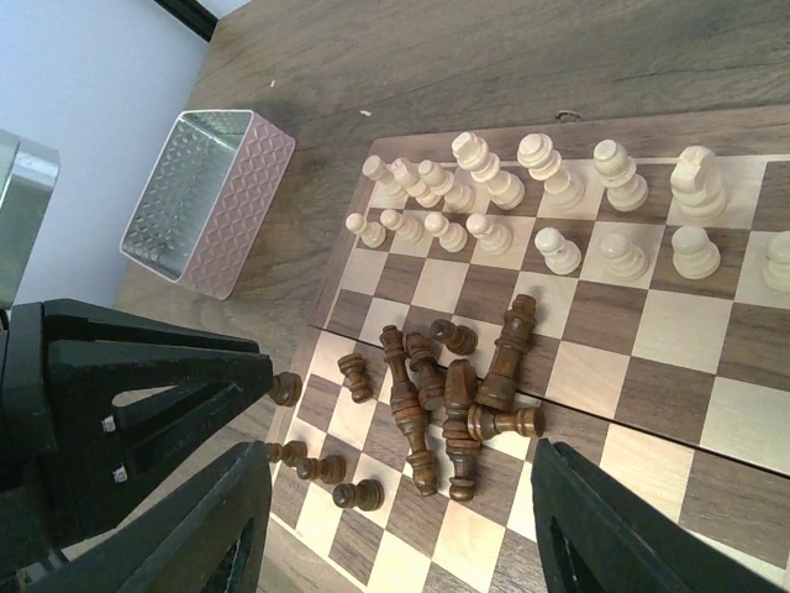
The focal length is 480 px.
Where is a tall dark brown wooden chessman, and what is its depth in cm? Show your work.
Position in the image: (410, 416)
Edges: (383, 329), (433, 493)
Apparent span = √((433 − 383)² + (493 − 329)²) = 171 px
Actual span ≈ 8.7 cm
Depth = focal length × actual span ÷ apparent span = 480 × 8.7 ÷ 171 = 24.4 cm
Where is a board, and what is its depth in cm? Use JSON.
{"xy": [664, 371], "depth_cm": 19.1}
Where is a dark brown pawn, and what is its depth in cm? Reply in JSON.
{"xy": [365, 494], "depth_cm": 24.8}
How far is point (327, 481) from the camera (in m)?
0.270
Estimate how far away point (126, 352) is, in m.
0.156
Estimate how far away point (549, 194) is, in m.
0.233
